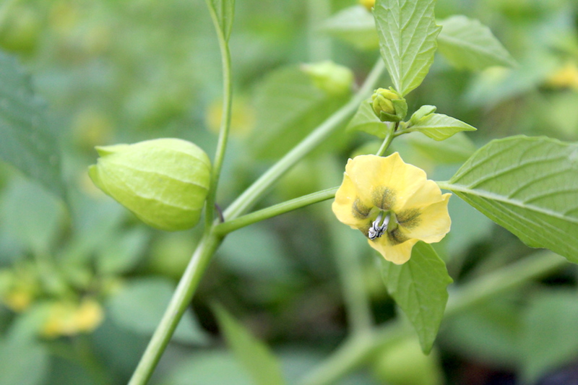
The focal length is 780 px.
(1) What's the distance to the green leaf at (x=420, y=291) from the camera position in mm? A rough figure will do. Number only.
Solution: 137
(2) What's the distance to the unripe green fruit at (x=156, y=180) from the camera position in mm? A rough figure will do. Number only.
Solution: 143
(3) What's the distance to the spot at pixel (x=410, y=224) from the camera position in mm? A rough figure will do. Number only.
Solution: 132
